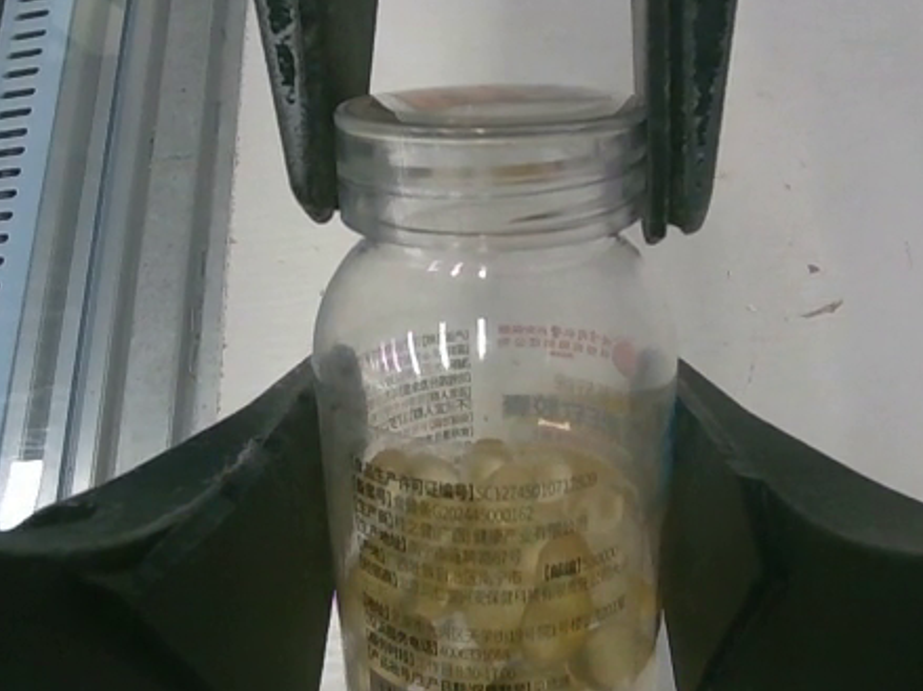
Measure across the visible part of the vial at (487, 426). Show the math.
Actual size ≈ 4.6 cm
Endpoints: (322, 426), (669, 426)
Apparent size = 669 − 322 = 347 px
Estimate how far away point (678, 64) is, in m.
0.094
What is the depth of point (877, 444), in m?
0.286
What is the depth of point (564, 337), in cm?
9.6
